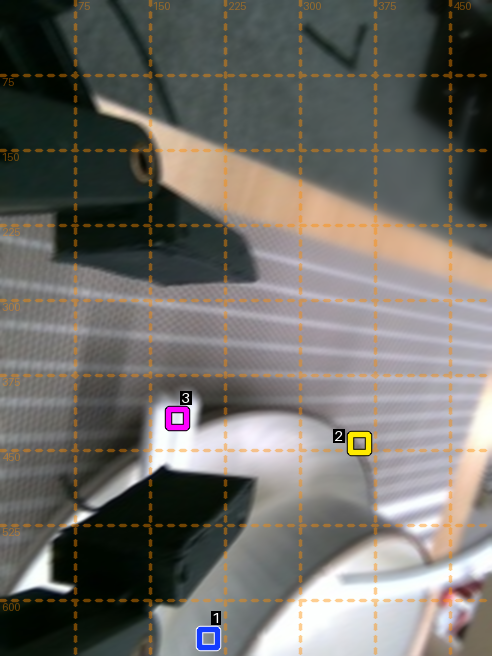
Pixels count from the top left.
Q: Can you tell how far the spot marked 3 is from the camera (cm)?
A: 13.1 cm
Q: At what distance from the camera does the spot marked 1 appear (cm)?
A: 13.1 cm
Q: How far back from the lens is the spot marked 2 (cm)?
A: 25.6 cm
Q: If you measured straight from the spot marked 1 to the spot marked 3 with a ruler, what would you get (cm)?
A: 6.7 cm
